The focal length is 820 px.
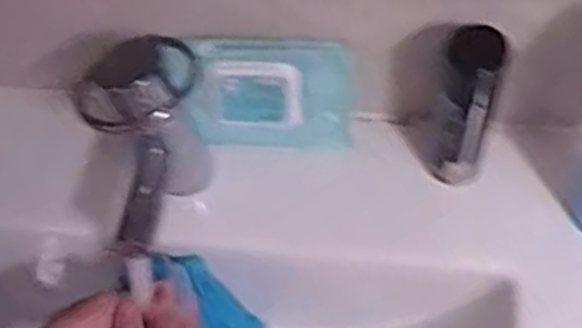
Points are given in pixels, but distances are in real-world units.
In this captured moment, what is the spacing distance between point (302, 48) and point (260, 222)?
0.524 ft

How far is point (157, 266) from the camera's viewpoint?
0.644 m

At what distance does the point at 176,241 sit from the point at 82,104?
201mm

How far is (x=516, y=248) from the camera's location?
65.7 centimetres

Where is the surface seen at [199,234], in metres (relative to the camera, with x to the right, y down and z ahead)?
(-0.079, 0.060, 0.707)

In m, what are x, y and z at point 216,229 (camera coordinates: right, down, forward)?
(-0.064, 0.056, 0.710)

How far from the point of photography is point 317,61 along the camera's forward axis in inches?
25.41

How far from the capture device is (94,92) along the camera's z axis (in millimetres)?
532

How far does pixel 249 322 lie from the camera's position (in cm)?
74.2

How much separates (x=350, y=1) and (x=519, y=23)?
0.445ft

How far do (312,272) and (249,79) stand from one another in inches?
6.76

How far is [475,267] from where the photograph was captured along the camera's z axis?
25.62 inches

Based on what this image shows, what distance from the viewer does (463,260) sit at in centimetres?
65.5

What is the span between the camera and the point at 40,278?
743mm

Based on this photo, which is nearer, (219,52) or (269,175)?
(219,52)

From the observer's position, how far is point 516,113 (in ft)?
2.222

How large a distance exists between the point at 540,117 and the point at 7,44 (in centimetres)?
47.3

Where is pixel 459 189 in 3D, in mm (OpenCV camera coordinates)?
(139, 21, 679)

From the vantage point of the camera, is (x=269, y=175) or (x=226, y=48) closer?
(x=226, y=48)

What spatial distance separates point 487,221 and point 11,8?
444 mm
